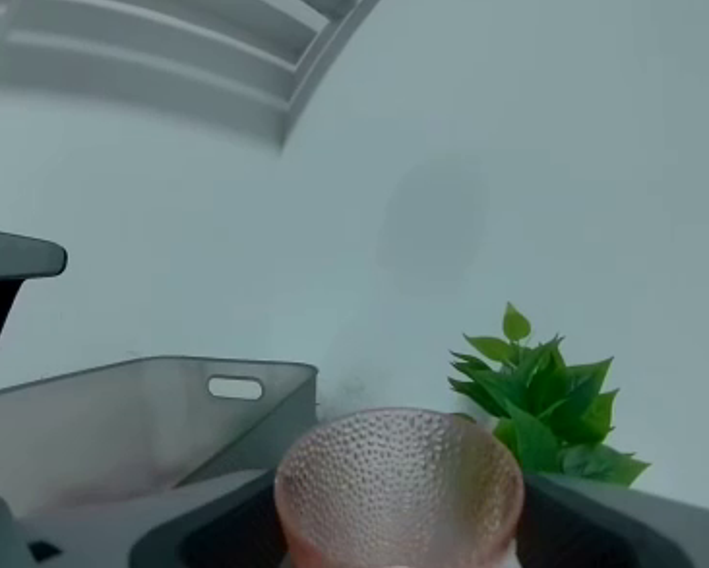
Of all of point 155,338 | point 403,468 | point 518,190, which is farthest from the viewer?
point 155,338

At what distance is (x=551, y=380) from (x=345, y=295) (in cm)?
45.4

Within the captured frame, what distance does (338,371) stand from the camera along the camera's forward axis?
64.2 centimetres

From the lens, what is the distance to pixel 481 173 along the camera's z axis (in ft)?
1.39

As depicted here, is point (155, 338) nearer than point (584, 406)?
No

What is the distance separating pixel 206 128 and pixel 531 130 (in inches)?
32.90

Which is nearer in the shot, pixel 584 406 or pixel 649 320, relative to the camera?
pixel 584 406

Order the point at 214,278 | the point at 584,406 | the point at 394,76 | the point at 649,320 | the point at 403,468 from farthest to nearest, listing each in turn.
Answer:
the point at 214,278
the point at 394,76
the point at 649,320
the point at 584,406
the point at 403,468

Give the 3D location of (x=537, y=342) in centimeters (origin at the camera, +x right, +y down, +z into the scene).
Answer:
(24.1, 7.3, 33.3)

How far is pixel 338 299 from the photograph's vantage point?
655 millimetres

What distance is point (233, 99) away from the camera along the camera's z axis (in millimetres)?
842

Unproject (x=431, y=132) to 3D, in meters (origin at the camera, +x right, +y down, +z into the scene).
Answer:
(0.132, -0.280, 0.503)

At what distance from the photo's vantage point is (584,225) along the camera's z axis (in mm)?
305

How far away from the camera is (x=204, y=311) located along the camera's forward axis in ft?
2.54

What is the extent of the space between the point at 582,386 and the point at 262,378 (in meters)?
0.36

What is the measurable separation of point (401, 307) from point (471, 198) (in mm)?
220

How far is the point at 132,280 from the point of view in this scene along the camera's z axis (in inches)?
25.94

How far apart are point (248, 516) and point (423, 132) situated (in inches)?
23.24

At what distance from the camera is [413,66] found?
1.799 ft

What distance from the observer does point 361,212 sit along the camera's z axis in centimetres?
62.1

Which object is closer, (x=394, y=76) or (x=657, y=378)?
(x=657, y=378)

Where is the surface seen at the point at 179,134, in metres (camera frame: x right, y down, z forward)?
(-0.489, -0.419, 0.740)

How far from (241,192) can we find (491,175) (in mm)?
713
